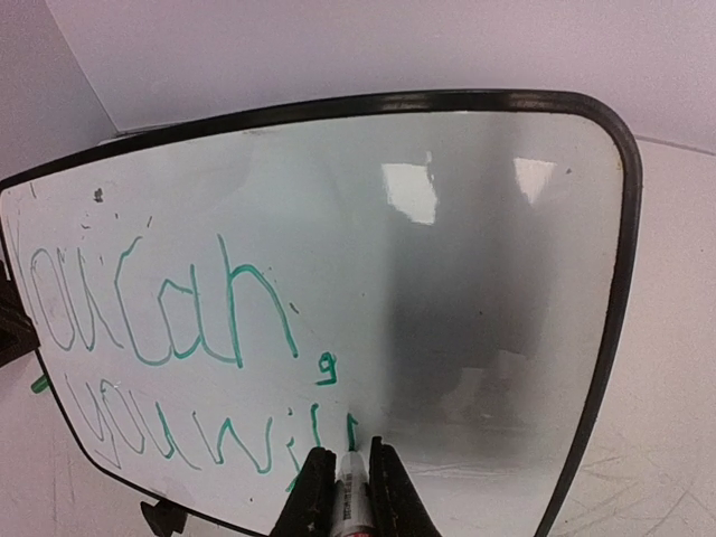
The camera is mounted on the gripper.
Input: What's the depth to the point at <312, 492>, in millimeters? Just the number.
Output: 70
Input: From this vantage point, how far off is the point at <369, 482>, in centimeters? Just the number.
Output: 7.8
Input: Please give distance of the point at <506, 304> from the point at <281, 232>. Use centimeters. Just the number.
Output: 6.7
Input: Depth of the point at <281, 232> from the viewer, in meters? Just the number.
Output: 0.111
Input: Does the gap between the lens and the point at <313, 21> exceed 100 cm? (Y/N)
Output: N
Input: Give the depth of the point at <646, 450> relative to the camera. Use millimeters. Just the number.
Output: 181
